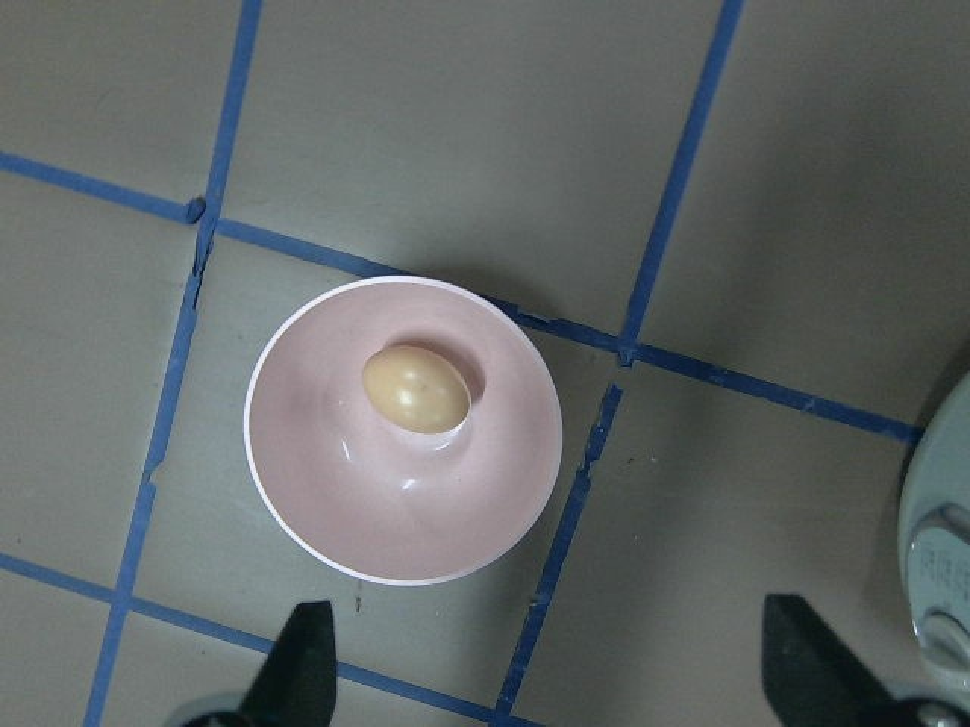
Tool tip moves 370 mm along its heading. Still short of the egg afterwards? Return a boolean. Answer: False
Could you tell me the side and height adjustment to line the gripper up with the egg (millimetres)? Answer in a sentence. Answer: Move the gripper 49 mm left and 29 mm up.
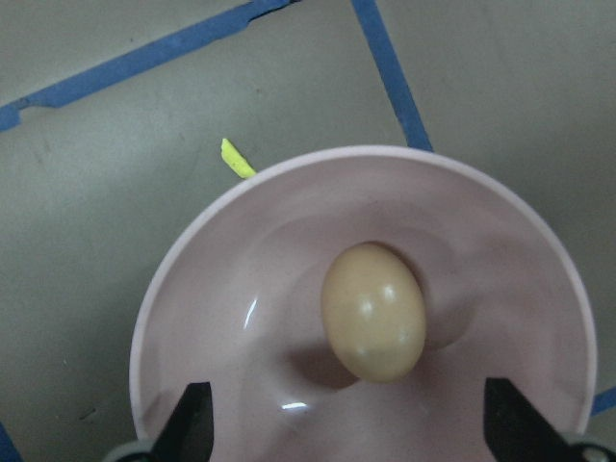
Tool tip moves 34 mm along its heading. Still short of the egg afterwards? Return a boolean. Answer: False
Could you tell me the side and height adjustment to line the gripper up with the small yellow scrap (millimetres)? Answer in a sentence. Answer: Move the gripper 46 mm left and 86 mm up.
